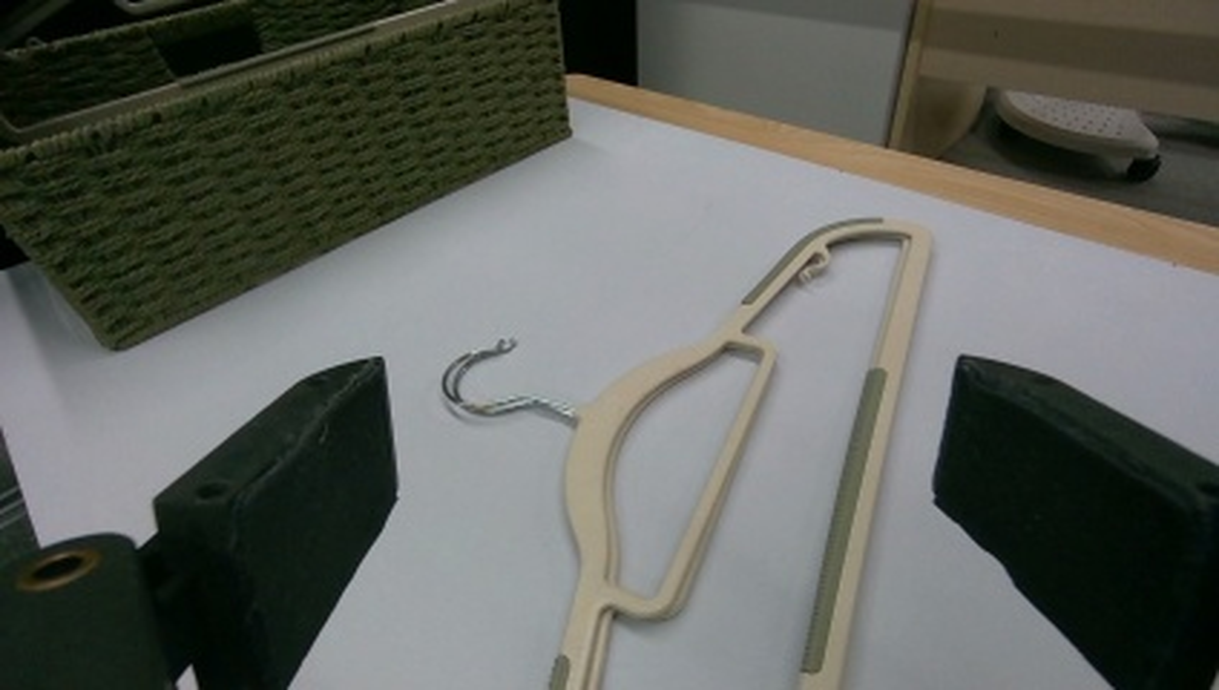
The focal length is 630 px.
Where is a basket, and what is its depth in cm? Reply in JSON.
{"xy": [179, 199], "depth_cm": 35.9}
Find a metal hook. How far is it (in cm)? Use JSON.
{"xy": [504, 406], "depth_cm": 30.5}
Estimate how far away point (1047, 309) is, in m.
0.322
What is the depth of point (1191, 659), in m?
0.063
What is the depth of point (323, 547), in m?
0.074
